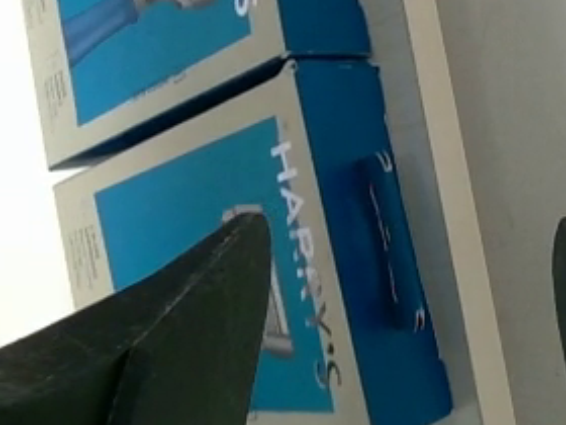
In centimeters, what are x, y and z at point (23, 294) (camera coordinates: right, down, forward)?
(-21.0, 6.5, 70.9)

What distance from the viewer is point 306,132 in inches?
8.83

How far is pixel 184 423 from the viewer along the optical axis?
105 mm

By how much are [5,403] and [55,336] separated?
29 mm

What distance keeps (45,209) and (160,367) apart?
0.58m

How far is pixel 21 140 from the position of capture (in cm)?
67.4

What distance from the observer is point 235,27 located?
0.24 metres

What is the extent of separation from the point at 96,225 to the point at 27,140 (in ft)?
1.14

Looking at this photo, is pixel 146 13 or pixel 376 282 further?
pixel 146 13

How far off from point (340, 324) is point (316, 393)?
1.01 inches

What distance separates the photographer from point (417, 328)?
0.762 feet

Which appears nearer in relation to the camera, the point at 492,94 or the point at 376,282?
the point at 376,282

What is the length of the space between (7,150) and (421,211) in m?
0.54

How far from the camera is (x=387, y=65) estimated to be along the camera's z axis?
0.783ft

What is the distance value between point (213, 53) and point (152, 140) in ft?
0.18

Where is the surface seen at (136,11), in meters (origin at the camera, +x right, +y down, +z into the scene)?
(-0.051, -0.072, 0.287)

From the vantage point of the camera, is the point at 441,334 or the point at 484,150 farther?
the point at 484,150

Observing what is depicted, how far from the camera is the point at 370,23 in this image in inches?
9.49

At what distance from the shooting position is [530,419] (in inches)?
11.52

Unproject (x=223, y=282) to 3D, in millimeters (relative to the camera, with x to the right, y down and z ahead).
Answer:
(-8, 10, 121)

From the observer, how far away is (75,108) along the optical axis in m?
0.34
